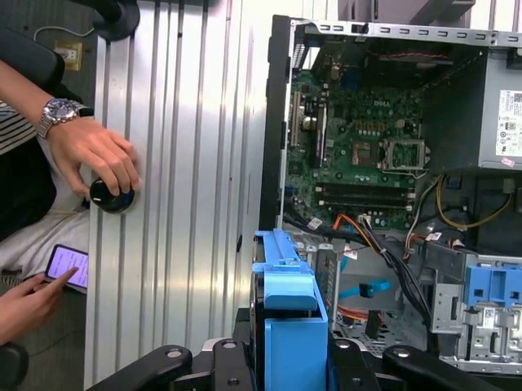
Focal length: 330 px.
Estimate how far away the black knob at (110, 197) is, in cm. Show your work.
Real span ≈ 6.2 cm
Endpoints: (90, 191), (130, 204)
Span in the image = √((130 - 90)² + (204 - 191)²) = 42 px
Depth = focal length × real span / span in the image = 330 × 6.2 / 42 = 48.7 cm
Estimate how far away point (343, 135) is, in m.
0.523
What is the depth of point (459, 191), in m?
0.534
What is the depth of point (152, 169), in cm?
54.6
